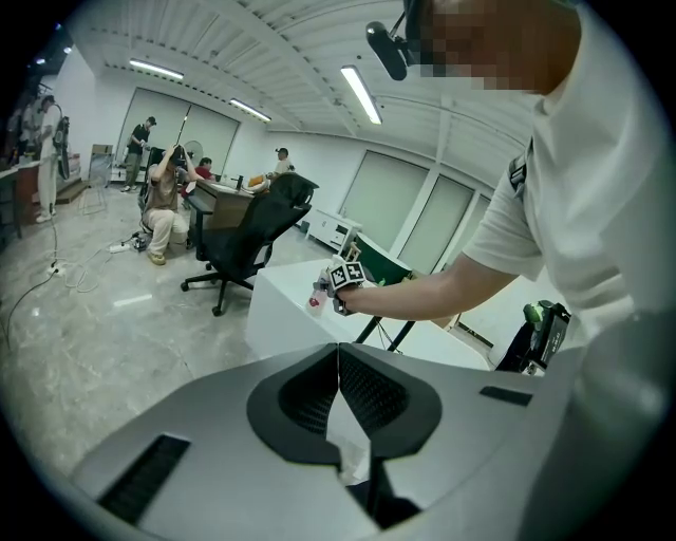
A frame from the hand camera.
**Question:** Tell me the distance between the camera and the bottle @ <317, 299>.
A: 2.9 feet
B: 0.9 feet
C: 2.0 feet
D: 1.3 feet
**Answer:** C

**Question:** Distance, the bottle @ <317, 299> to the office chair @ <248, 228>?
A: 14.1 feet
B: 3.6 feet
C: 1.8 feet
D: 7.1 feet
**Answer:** C

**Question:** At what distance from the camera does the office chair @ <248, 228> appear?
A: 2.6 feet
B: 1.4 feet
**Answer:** A

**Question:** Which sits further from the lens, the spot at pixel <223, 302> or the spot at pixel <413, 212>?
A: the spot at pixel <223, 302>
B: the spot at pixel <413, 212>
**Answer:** B

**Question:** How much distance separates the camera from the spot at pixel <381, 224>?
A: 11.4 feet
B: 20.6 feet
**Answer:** A

